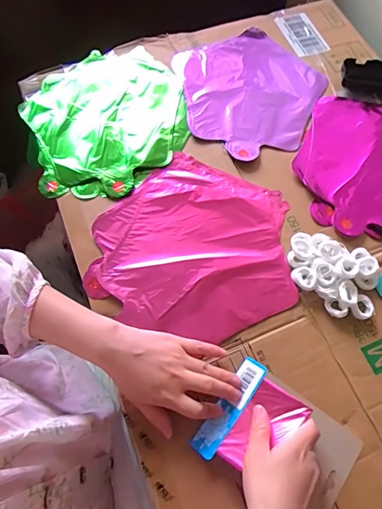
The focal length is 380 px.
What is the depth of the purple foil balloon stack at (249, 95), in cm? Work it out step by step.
Endpoints: (183, 86), (327, 86)
Physical size ≈ 22.3 cm
Apparent size = 327 - 183 = 144 px
Distance from the camera = focal length · physical size / apparent size = 380 · 22.3 / 144 = 58.8 cm
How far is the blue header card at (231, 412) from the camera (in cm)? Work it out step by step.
Endpoints: (259, 363), (198, 454)
Physical size ≈ 12.0 cm
Apparent size = √((259 - 198)² + (454 - 363)²) = 110 px
Distance from the camera = focal length · physical size / apparent size = 380 · 12.0 / 110 = 41.5 cm
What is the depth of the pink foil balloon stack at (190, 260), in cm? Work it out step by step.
Endpoints: (83, 285), (295, 285)
Physical size ≈ 27.2 cm
Apparent size = 295 - 83 = 212 px
Distance from the camera = focal length · physical size / apparent size = 380 · 27.2 / 212 = 48.8 cm
